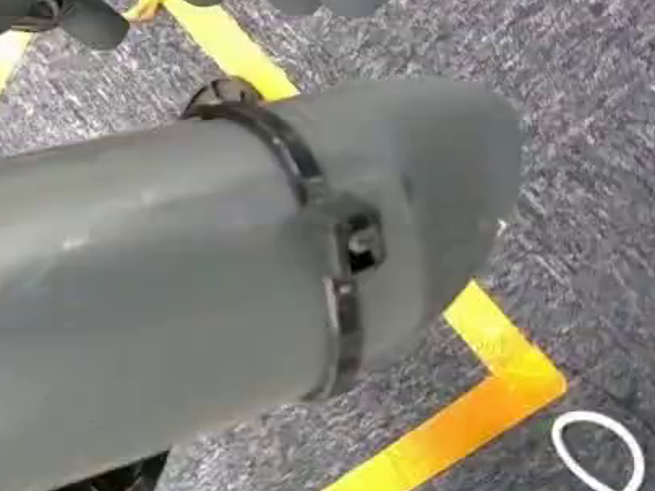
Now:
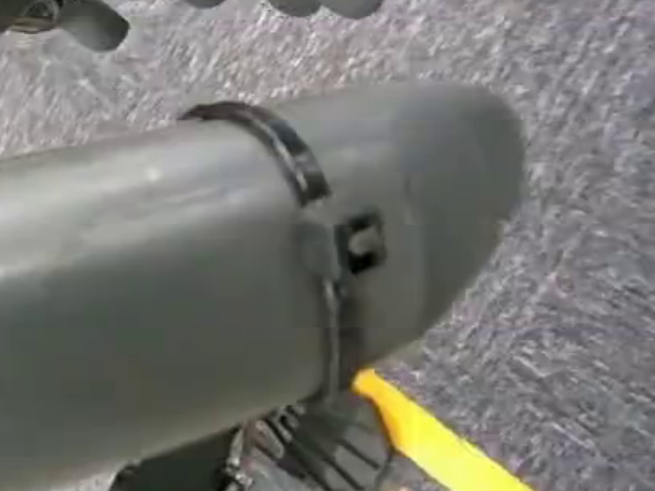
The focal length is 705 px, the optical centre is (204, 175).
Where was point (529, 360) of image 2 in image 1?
[536, 198]
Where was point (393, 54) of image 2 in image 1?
out of view
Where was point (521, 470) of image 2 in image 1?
[493, 290]
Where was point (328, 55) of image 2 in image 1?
out of view
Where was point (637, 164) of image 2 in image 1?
out of view
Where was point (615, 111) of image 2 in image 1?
out of view
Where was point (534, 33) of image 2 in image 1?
out of view
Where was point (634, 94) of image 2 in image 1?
out of view
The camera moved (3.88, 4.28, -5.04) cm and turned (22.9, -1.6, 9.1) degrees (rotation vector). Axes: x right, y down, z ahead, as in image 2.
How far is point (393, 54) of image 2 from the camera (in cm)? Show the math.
Match in image 1: out of view, so can't triangulate
Estimated depth ≈ 70.2 cm
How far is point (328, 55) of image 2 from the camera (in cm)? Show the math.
Match in image 1: out of view, so can't triangulate
Estimated depth ≈ 74.1 cm
